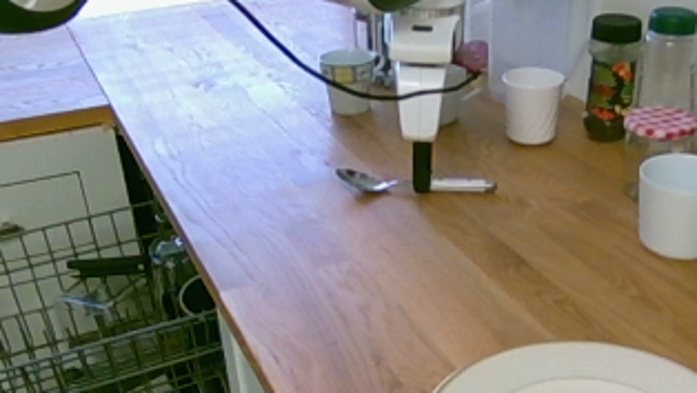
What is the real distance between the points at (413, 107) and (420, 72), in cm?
3.6
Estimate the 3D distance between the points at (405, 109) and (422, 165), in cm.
12.9
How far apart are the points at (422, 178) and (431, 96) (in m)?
0.156
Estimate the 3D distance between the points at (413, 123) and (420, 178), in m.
0.135
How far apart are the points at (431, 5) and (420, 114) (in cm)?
11.1
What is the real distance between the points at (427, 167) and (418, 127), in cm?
11.9
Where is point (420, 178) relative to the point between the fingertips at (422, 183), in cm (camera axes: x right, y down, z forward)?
-0.2, -0.3, -1.6
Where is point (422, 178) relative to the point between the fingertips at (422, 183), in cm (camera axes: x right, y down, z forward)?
0.1, -0.3, -1.6
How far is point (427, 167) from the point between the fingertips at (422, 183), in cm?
3.1
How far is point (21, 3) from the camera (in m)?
0.486
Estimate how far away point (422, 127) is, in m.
0.891
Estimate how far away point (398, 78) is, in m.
0.873
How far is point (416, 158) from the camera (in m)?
1.000
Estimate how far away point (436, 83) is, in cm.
87.2
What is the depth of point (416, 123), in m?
0.889
